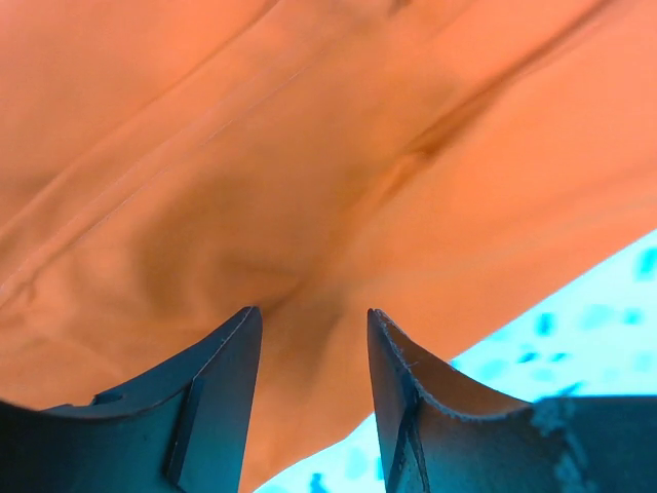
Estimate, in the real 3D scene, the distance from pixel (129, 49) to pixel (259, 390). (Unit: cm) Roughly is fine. 14
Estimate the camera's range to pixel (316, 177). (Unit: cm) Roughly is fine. 16
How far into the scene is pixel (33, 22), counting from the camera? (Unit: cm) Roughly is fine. 13
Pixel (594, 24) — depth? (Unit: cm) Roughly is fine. 16
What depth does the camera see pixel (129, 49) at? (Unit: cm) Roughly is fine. 13
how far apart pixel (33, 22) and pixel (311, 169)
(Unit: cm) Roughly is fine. 10
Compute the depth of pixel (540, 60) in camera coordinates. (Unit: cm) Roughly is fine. 16
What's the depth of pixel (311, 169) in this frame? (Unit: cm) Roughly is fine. 16
